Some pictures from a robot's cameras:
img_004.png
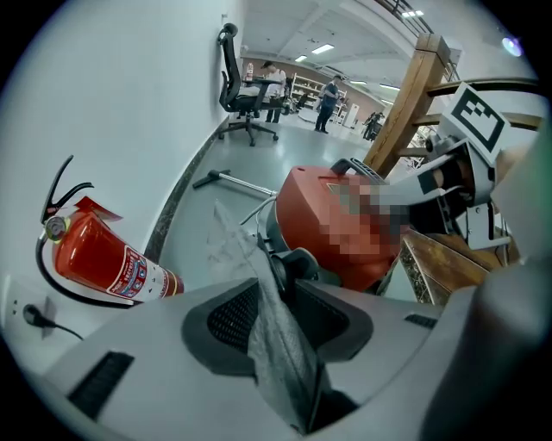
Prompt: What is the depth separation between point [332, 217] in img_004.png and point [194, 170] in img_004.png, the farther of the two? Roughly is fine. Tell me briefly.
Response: Around 65 cm, I think.

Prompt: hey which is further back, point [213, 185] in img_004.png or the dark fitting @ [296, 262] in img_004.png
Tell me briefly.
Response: I'd go with point [213, 185] in img_004.png.

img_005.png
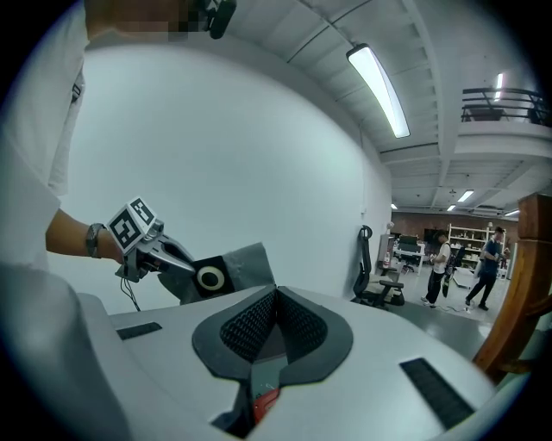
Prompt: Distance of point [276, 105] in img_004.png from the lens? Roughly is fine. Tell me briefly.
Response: Point [276, 105] in img_004.png sits about 102 cm away.

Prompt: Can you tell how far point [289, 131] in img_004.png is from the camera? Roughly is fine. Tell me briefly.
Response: About 184 cm from the camera.

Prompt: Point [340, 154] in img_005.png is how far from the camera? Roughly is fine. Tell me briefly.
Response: I'd estimate 111 cm.

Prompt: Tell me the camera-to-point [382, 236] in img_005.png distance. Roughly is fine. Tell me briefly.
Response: Estimated at 202 cm.

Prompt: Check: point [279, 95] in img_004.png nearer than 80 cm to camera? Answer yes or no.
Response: No.

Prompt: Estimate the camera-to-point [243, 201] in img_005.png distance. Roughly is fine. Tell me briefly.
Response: 65 cm or so.

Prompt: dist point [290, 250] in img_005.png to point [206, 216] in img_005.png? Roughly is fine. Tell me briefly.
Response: Around 54 cm, point to point.

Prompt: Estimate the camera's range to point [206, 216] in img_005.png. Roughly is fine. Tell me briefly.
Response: 56 cm.

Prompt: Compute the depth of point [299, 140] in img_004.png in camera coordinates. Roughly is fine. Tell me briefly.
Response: Around 161 cm.

